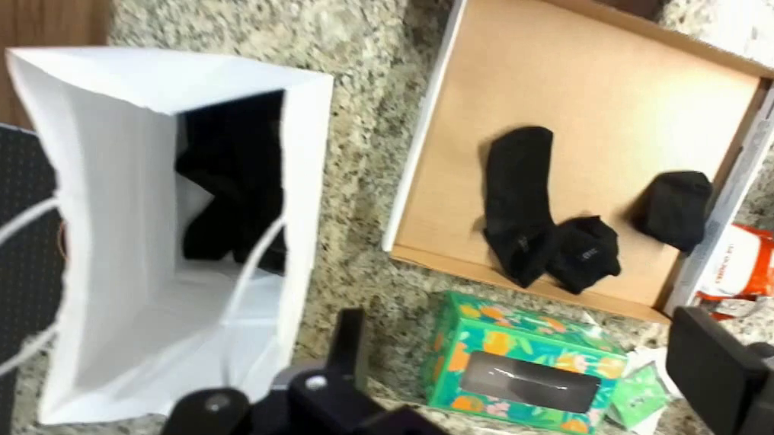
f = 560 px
Prompt: Quick check: the small black sock near (669, 219) wider than 10cm?
Response: No

Prompt: i need the depth for the small black sock near (669, 219)
Response: Roughly 69.3cm

